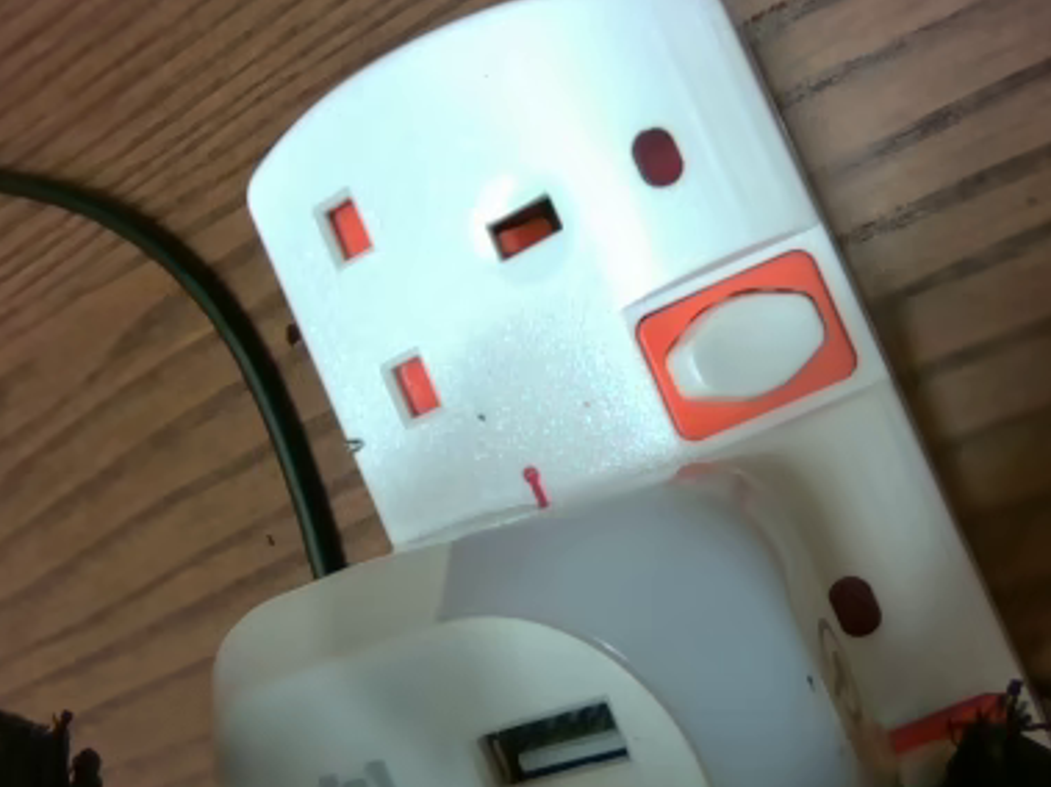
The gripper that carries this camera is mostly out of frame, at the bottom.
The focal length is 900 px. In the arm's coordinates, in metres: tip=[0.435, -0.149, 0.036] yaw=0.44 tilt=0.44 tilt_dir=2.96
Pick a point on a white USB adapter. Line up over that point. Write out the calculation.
White USB adapter: pixel (547, 705)
Going straight down, the gripper lands at: (508, 766)
Offset right in the image ≈ 0.008 m
Offset up in the image ≈ 0.014 m
Image right, in the arm's axes = (cos(yaw), sin(yaw)) = (cos(0.44), sin(0.44)) = (0.905, 0.426)
Image up, in the arm's axes = (-sin(yaw), cos(yaw)) = (-0.426, 0.905)
Move = offset right × image right + offset up × image up = 0.008 × (0.905, 0.426) + 0.014 × (-0.426, 0.905) = (0.001, 0.016) m
Goal = tip + move = (0.435, -0.149) + (0.001, 0.016) = (0.436, -0.133) m
Length of the move = √(0.001² + 0.016²) = 0.016 m
Already lined up (within 0.02 m)? 0.016 < 0.02, so yes
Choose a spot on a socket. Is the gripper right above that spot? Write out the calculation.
Socket: pixel (519, 303)
Going straight down, the gripper lands at: (508, 766)
Offset right in the image ≈ -0.007 m
Offset up in the image ≈ 0.048 m
Image right, in the arm's axes = (cos(yaw), sin(yaw)) = (cos(0.44), sin(0.44)) = (0.905, 0.426)
Image up, in the arm's axes = (-sin(yaw), cos(yaw)) = (-0.426, 0.905)
Move = offset right × image right + offset up × image up = -0.007 × (0.905, 0.426) + 0.048 × (-0.426, 0.905) = (-0.027, 0.040) m
Goal = tip + move = (0.435, -0.149) + (-0.027, 0.040) = (0.408, -0.109) m
Length of the move = √((-0.027)² + 0.040²) = 0.048 m
Lined up (within 0.02 m)? 0.048 ≥ 0.02, so no
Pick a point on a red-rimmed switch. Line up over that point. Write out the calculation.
Red-rimmed switch: pixel (744, 350)
Going straight down, the gripper lands at: (508, 766)
Offset right in the image ≈ 0.019 m
Offset up in the image ≈ 0.043 m
Image right, in the arm's axes = (cos(yaw), sin(yaw)) = (cos(0.44), sin(0.44)) = (0.905, 0.426)
Image up, in the arm's axes = (-sin(yaw), cos(yaw)) = (-0.426, 0.905)
Move = offset right × image right + offset up × image up = 0.019 × (0.905, 0.426) + 0.043 × (-0.426, 0.905) = (-0.001, 0.047) m
Goal = tip + move = (0.435, -0.149) + (-0.001, 0.047) = (0.434, -0.102) m
Length of the move = √((-0.001)² + 0.047²) = 0.047 m
Already lined up (within 0.02 m)? 0.047 ≥ 0.02, so no
